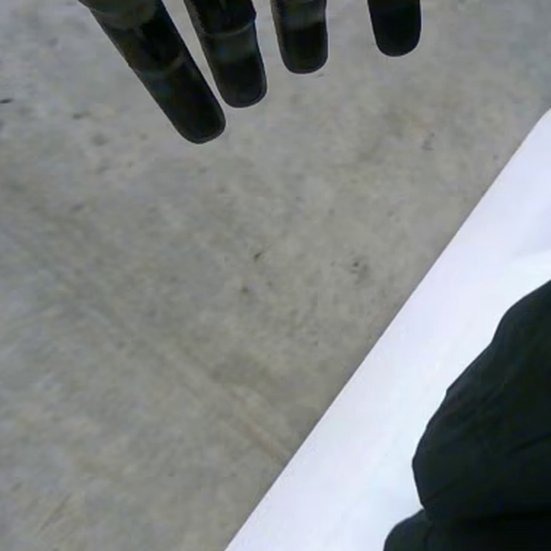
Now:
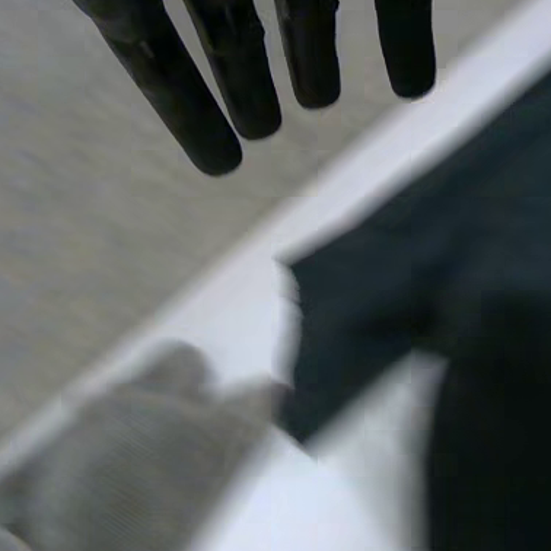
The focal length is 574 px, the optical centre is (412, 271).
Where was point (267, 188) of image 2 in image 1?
[260, 464]
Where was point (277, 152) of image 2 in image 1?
[265, 415]
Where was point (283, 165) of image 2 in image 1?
[275, 429]
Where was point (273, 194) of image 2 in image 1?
[268, 470]
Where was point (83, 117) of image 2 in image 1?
[8, 440]
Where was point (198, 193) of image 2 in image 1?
[173, 496]
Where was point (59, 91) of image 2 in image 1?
out of view
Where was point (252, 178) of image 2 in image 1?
[240, 457]
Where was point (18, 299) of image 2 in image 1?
out of view
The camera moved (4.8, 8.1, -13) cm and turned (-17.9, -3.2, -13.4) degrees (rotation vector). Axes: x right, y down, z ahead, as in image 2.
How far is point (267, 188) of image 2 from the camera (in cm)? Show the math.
Match in image 1: (260, 464)
Lens distortion: small
Without the rotation = (260, 464) rotated by (17.9, 3.2, 13.4) degrees = (282, 244)
Parallax in y = 244 − 188 = 56 px
Pixels from centre = 244 − 271 = -27 px
Depth = (focal length × move down − pixels from centre × move ahead) ÷ parallax = (574 × 8.1 − (-27) × (-13)) ÷ 56 = (4649.4 − 351) ÷ 56 = 4298.4 ÷ 56 = 76.8 cm
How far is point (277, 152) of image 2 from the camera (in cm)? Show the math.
Match in image 1: (265, 415)
Lens distortion: small
Without the rotation = (265, 415) rotated by (17.9, 3.2, 13.4) degrees = (293, 201)
Parallax in y = 201 − 152 = 49 px
Pixels from centre = 201 − 271 = -70 px
Depth = (focal length × move down − pixels from centre × move ahead) ÷ parallax = (574 × 8.1 − (-70) × (-13)) ÷ 49 = (4649.4 − 910) ÷ 49 = 3739.4 ÷ 49 = 76.3 cm
